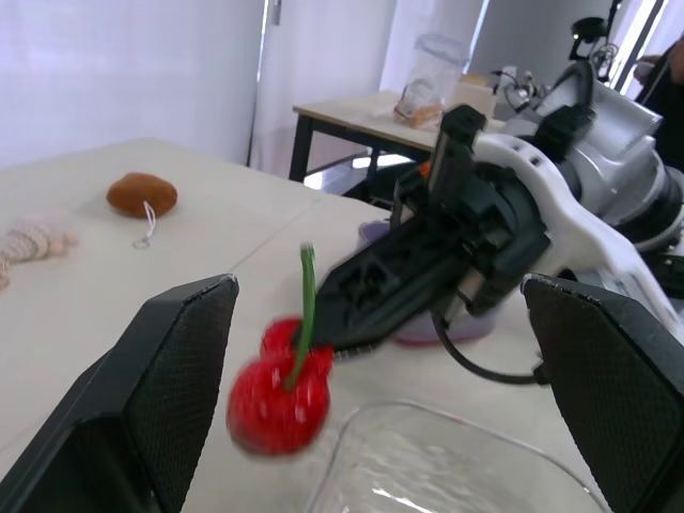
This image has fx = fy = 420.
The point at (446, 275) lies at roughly 152 mm from the camera.
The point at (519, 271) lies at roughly 156 mm from the camera.
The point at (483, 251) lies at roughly 153 mm from the camera.
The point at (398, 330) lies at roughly 148 mm from the camera.
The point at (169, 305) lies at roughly 74 mm from the camera.
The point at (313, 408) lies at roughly 117 mm from the camera.
